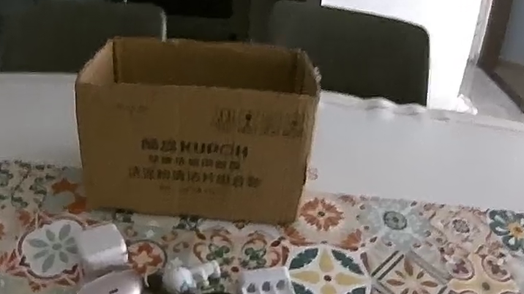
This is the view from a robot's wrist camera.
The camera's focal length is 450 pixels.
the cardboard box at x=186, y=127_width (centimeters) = 22.3
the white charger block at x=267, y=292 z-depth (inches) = 16.0
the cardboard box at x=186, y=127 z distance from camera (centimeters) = 41.4
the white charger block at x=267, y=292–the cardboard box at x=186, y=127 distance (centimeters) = 16.9
